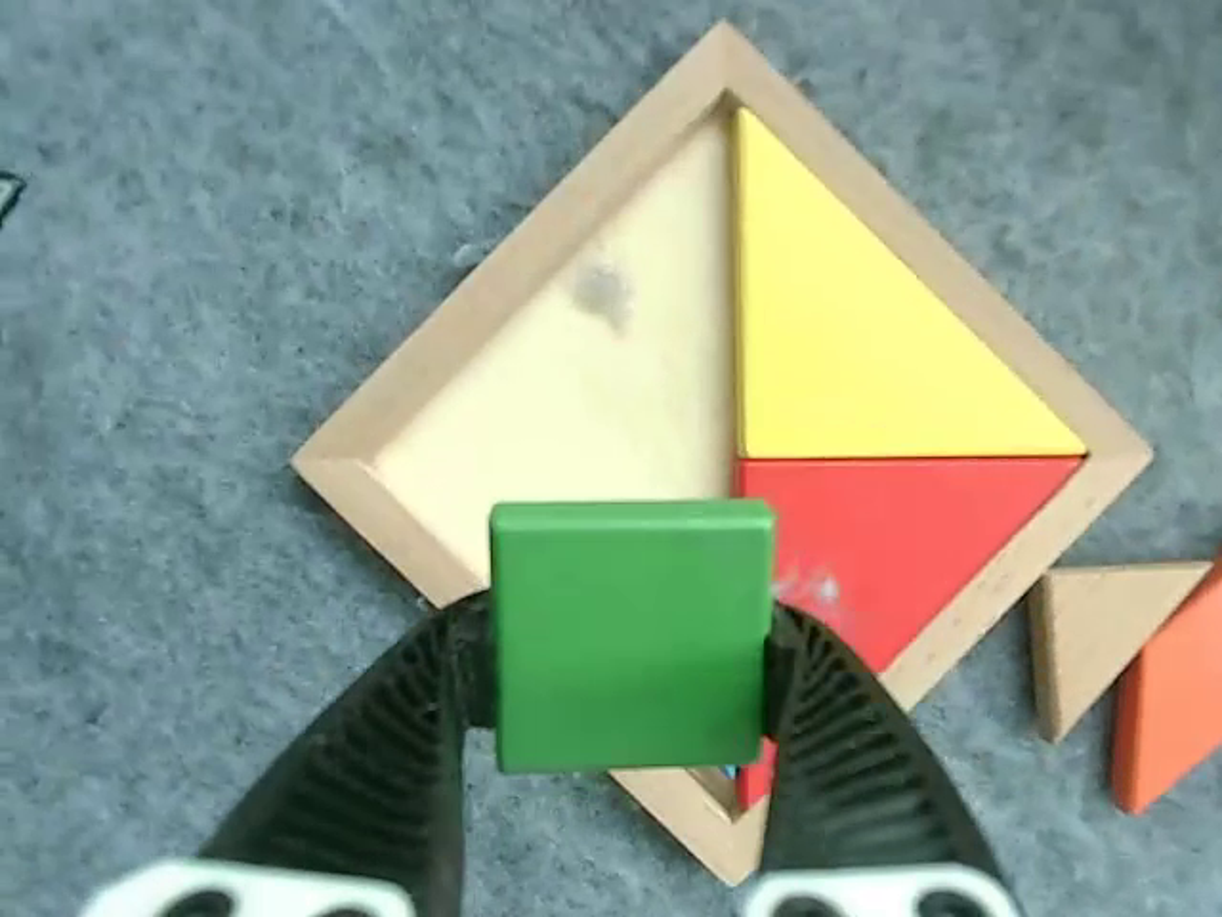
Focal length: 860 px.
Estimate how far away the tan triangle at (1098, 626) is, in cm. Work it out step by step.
Physical size ≈ 2.4 cm
Opposite edges: (1041, 577), (1133, 656)
Size in the image = sqrt((1133 - 1041)^2 + (656 - 577)^2) = 121 px
Distance from the camera = focal length * physical size / size in the image = 860 * 2.4 / 121 = 17.1 cm
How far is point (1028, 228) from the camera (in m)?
0.179
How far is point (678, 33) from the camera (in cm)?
17.6
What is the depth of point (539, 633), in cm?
10.8
